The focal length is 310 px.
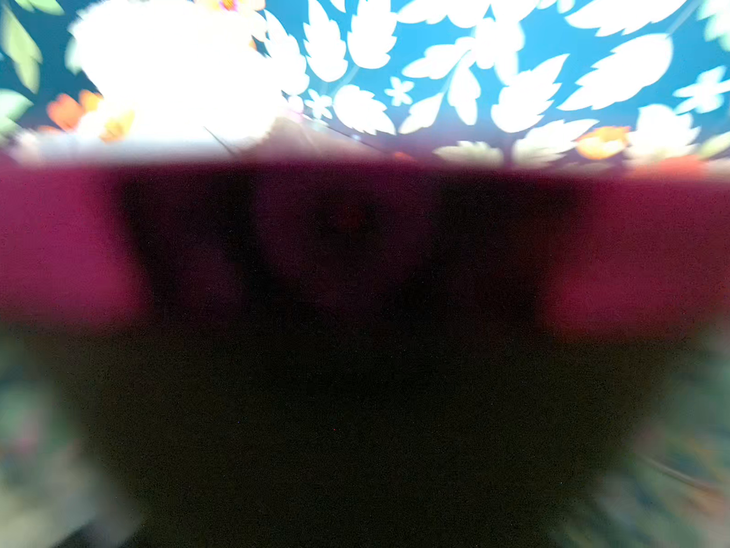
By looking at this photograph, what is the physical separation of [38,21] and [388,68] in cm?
32.3

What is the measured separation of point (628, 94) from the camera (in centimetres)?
28.2

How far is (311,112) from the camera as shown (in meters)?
0.376

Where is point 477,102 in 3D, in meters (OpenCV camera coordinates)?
(0.112, -0.162, 0.320)

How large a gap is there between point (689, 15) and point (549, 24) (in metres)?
0.087

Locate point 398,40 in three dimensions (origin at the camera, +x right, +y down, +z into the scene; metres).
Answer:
(0.031, -0.208, 0.296)

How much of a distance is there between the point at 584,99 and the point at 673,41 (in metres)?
0.057

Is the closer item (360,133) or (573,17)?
(573,17)

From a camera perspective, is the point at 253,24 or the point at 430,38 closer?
the point at 430,38

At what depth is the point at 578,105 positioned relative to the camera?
29.8 centimetres

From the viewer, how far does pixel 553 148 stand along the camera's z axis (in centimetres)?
33.3

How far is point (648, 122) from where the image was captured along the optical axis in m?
0.294

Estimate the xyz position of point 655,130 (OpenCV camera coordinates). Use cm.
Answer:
(26.2, -12.1, 29.7)

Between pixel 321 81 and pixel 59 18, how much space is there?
0.807ft

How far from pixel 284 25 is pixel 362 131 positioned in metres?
0.128

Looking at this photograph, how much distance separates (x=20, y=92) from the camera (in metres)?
0.256

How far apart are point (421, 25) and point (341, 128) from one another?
0.442 feet

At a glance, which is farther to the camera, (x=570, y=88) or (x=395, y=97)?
(x=395, y=97)

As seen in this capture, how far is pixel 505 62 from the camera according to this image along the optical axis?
28.8 centimetres

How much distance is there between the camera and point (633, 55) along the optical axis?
0.262 metres

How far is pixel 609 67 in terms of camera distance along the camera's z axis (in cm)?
27.1
